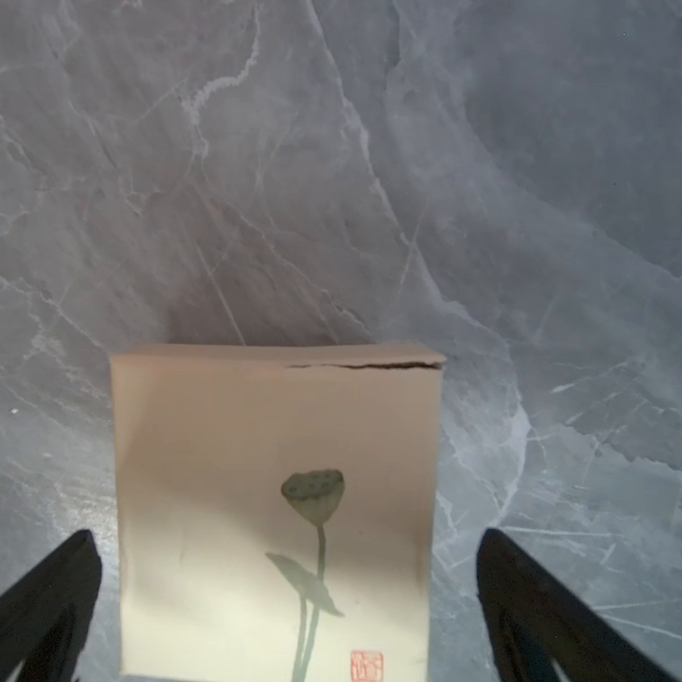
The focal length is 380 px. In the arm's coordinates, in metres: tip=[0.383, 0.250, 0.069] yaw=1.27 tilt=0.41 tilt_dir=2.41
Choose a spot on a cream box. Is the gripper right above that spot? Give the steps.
Cream box: pixel (273, 424)
Where the gripper would land: (283, 531)
Offset right in the image ~ -0.003 m
Offset up in the image ~ 0.027 m
Image right, in the arm's axes = (cos(yaw), sin(yaw)) = (cos(1.27), sin(1.27)) = (0.296, 0.955)
Image up, in the arm's axes = (-sin(yaw), cos(yaw)) = (-0.955, 0.296)
Move = offset right * image right + offset up * image up = -0.003 * (0.296, 0.955) + 0.027 * (-0.955, 0.296) = (-0.027, 0.005) m
Goal = tip + move = (0.383, 0.250) + (-0.027, 0.005) = (0.356, 0.255) m
Length of the move = sqrt((-0.027)**2 + 0.005**2) = 0.027 m
Lined up (within 0.02 m)? 0.027 >= 0.02, so no
